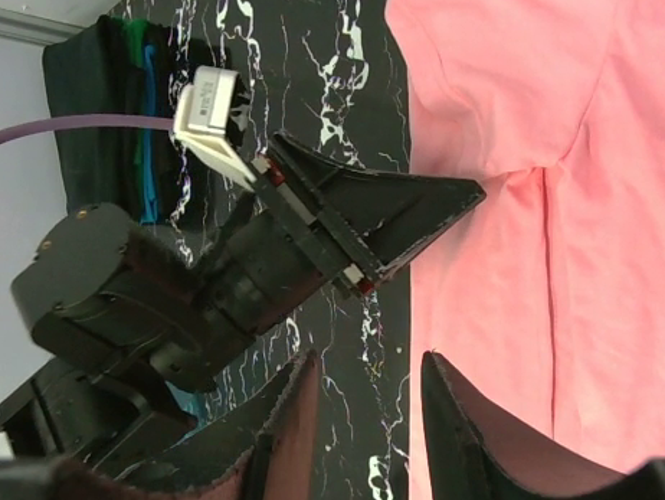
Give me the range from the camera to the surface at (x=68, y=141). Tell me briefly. The surface at (x=68, y=141) is at a depth of 75.0 cm.
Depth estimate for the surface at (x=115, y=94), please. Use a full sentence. From the lens, the surface at (x=115, y=94) is about 63.8 cm away.
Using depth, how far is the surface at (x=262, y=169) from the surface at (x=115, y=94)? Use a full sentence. The segment joining the surface at (x=262, y=169) and the surface at (x=115, y=94) has a length of 39.9 cm.
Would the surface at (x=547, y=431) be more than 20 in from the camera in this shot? no
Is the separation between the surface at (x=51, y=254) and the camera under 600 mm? yes
